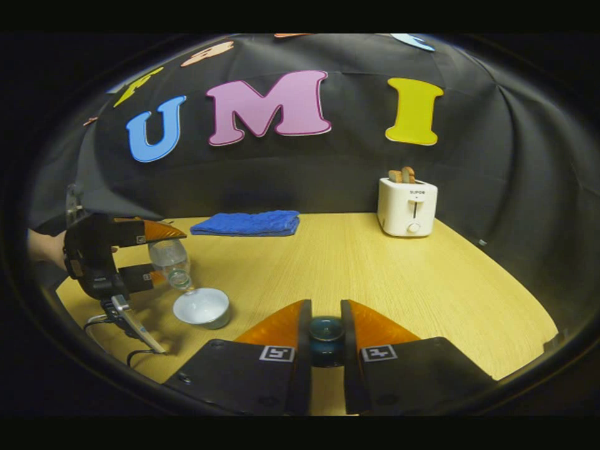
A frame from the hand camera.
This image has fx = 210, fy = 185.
Please report the distance between the lens and point (376, 304). Measure in centimetres.

27.5

Could you estimate how far point (237, 170) is from the camera, in centimetres?

65.7

What's the additional depth of point (167, 165) compared with point (382, 142), in centimetres?

12.1

Could you estimate how far point (434, 226) is from the camera, in centimetres?

54.2

